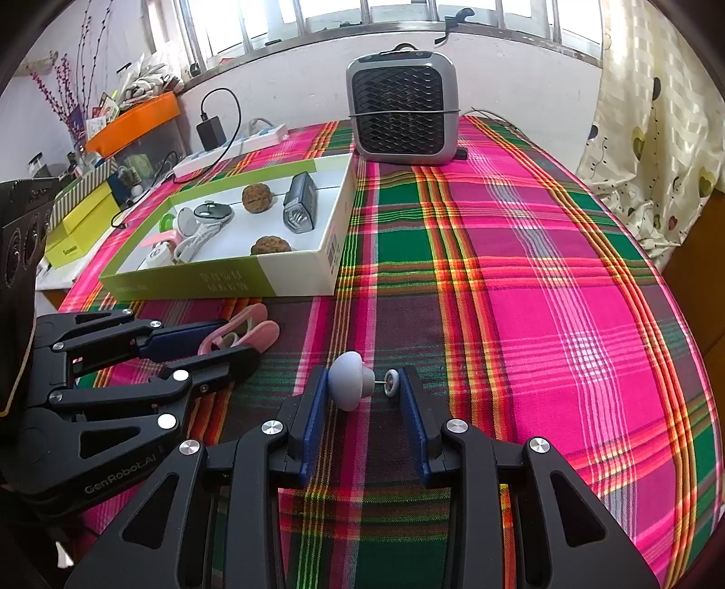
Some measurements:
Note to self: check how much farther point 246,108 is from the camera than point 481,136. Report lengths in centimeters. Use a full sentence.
Seen from the camera, point 246,108 lies further off than point 481,136 by about 15.4 centimetres.
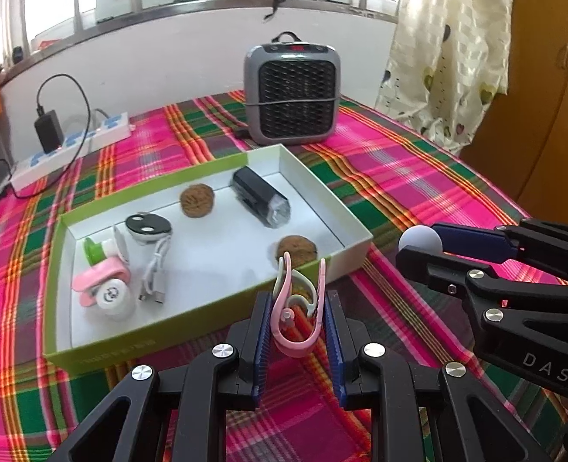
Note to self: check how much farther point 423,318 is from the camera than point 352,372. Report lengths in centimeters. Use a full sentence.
Seen from the camera, point 423,318 lies further off than point 352,372 by about 10.0 centimetres.
